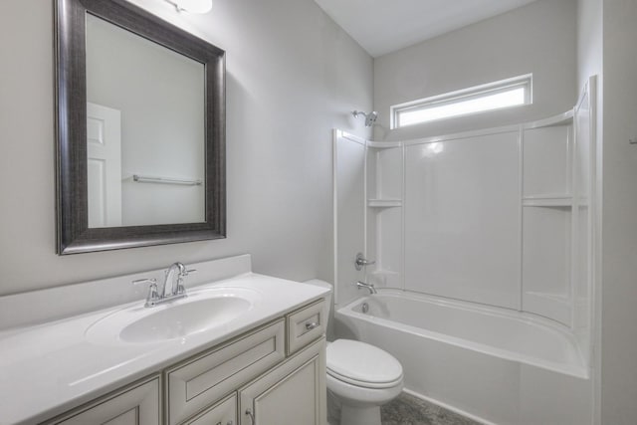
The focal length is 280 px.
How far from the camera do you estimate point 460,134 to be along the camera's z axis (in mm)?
2383

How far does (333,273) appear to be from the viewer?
222 centimetres

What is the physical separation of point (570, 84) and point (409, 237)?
1.61 m

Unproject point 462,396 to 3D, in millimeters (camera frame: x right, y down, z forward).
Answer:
(878, 1124, 1713)

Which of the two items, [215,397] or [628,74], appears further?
[628,74]

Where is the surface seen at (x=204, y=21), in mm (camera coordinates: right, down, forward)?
(-539, -905, 1328)

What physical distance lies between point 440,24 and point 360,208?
5.46 feet

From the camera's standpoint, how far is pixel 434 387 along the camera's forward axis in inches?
71.1

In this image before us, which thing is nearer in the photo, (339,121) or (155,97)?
(155,97)

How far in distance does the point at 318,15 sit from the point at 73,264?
2.16 meters

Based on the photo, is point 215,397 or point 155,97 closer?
point 215,397

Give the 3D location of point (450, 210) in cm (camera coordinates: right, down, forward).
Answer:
(115, -2, 245)

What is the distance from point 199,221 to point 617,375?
1.96 metres

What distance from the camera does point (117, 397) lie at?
59cm

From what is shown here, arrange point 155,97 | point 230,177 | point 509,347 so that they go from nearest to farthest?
point 155,97 < point 230,177 < point 509,347

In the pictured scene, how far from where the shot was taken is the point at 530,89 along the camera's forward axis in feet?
7.06

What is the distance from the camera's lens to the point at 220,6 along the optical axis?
1.39 metres

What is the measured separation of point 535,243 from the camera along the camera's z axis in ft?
6.88

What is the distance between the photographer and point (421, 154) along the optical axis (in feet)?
8.49

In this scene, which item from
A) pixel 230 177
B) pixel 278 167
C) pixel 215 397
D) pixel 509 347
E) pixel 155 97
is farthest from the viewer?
pixel 509 347

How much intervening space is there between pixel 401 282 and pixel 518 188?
1252 millimetres

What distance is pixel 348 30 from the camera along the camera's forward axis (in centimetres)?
238

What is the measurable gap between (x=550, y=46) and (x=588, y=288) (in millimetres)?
1745
